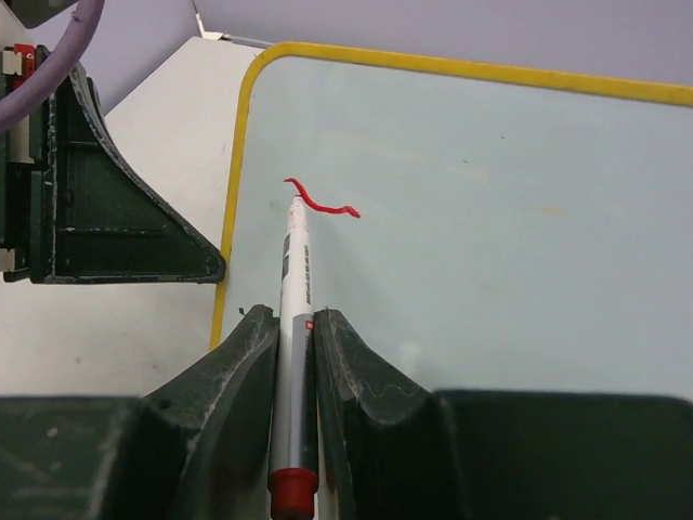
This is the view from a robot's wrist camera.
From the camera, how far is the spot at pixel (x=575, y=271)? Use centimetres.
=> 17.7
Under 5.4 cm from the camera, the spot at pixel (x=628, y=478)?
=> yes
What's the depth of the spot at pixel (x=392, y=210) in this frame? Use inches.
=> 7.9
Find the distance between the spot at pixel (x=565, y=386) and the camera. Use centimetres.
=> 18.6
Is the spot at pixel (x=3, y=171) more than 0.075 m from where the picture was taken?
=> yes
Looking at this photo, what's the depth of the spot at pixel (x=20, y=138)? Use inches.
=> 7.1
